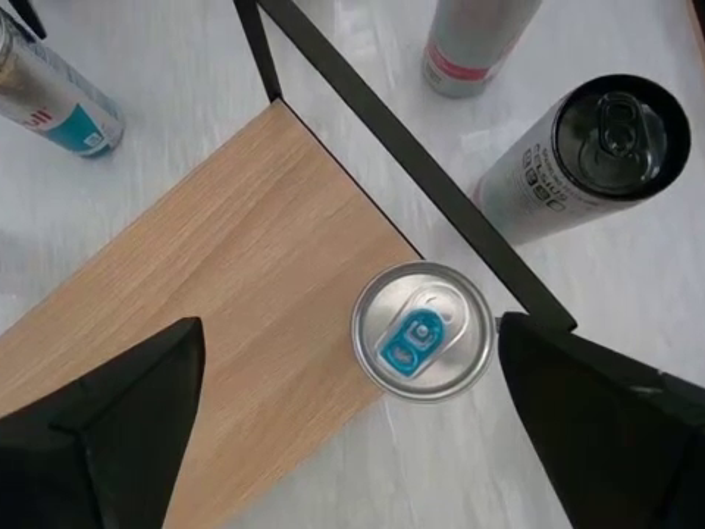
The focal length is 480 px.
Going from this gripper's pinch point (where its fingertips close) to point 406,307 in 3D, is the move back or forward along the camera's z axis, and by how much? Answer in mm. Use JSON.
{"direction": "forward", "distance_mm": 63}

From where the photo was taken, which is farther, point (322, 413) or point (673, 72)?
point (673, 72)

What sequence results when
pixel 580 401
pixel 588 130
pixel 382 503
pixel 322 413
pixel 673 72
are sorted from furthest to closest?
pixel 673 72, pixel 382 503, pixel 322 413, pixel 588 130, pixel 580 401

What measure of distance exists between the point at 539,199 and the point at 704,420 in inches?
7.11

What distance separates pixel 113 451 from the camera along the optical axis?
6.0cm

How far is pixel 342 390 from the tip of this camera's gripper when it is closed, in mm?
196

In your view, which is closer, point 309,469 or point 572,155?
point 572,155

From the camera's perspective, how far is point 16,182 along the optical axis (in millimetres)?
362

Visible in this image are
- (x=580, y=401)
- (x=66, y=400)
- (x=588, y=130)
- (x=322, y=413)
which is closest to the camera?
(x=66, y=400)

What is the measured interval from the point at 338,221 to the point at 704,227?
262 mm

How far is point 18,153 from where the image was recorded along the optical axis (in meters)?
0.365

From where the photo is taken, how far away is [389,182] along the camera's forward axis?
0.363 metres

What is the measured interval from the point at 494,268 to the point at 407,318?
0.130 feet

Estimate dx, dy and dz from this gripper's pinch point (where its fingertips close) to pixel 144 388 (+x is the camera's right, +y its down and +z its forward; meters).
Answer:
(-0.031, 0.000, -0.041)

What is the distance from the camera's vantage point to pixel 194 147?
365mm

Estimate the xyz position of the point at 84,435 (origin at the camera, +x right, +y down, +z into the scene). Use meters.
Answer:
(-0.032, 0.021, 0.054)

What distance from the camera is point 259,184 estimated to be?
1.016 ft

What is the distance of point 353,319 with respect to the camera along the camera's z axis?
174 mm

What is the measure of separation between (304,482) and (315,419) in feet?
0.255

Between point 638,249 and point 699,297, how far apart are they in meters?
0.052

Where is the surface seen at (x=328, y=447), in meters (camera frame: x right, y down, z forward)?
(-0.018, 0.132, 0.344)

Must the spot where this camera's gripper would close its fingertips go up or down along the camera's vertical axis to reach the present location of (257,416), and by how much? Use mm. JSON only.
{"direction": "down", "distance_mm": 77}

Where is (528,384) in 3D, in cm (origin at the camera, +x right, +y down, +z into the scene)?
(3.5, 2.4, 10.0)

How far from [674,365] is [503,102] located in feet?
0.727

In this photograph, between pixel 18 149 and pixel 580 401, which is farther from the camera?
pixel 18 149

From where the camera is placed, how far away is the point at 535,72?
0.371 metres

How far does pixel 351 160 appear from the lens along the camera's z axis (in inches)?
14.35
